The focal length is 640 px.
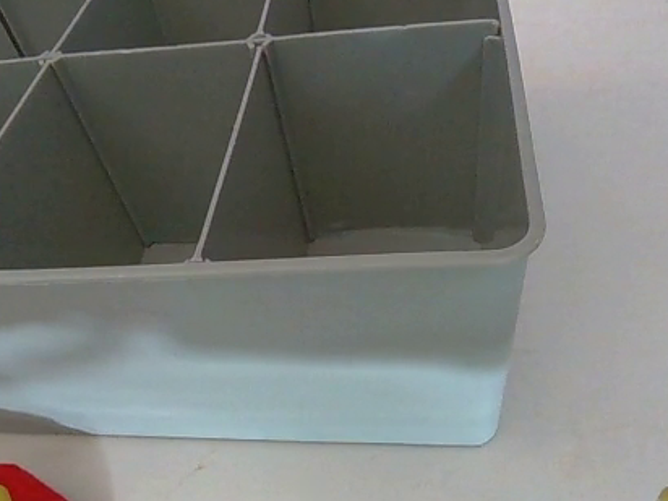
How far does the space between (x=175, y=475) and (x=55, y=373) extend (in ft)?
0.142

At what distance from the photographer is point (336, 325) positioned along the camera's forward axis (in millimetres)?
129

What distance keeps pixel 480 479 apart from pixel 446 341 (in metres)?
0.052

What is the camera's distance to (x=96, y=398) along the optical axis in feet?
0.543

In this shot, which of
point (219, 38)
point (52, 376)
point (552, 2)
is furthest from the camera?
point (552, 2)

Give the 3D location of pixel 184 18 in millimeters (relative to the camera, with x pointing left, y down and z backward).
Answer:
(56, -87, -243)

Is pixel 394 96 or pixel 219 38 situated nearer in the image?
pixel 394 96

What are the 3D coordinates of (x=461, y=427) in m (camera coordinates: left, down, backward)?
(-0.032, 0.045, -0.159)

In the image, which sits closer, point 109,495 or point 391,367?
point 391,367

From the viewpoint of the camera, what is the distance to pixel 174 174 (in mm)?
207

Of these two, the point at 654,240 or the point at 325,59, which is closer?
the point at 325,59

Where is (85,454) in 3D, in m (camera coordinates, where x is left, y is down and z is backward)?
(0.072, 0.059, -0.179)

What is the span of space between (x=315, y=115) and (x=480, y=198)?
0.181 ft

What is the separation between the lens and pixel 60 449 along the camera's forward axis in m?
0.182

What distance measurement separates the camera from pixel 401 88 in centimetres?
17.6

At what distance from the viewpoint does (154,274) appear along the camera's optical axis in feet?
0.399

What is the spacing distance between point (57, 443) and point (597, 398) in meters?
0.155

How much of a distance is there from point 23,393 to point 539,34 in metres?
0.255

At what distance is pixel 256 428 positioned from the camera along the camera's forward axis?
0.562 feet

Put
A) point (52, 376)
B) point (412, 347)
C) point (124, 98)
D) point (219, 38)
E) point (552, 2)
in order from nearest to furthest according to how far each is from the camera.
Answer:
point (412, 347), point (52, 376), point (124, 98), point (219, 38), point (552, 2)

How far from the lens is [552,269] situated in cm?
20.3

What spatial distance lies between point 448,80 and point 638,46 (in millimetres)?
149

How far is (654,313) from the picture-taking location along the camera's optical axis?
187mm
